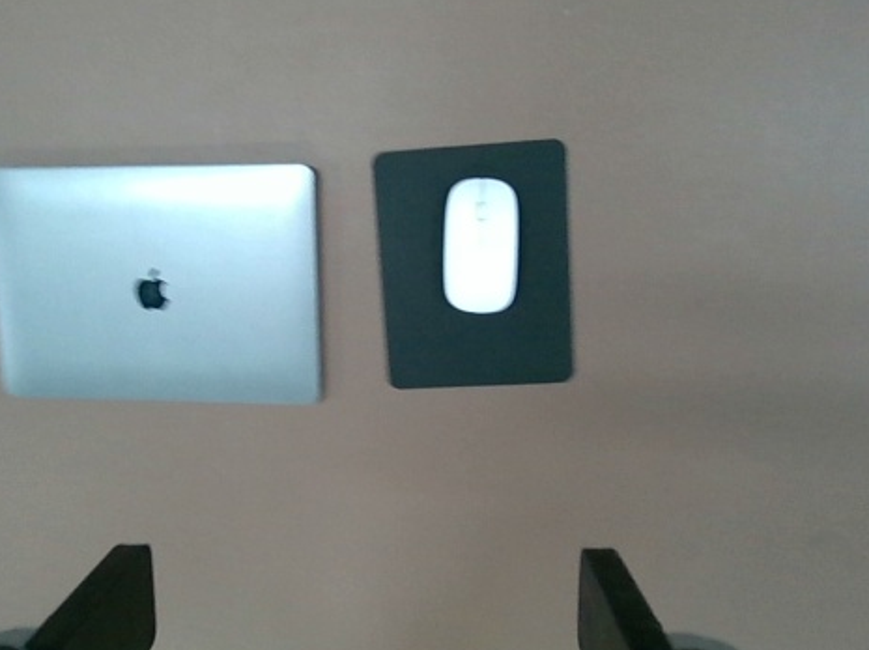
* **the white mouse length:** 113 mm
* **required jaw opening for the white mouse:** 61 mm
* **Euclidean distance the Apple logo at (150, 290) to the white mouse at (483, 202):** 304 mm
* **the Apple logo distance to camera:** 646 mm
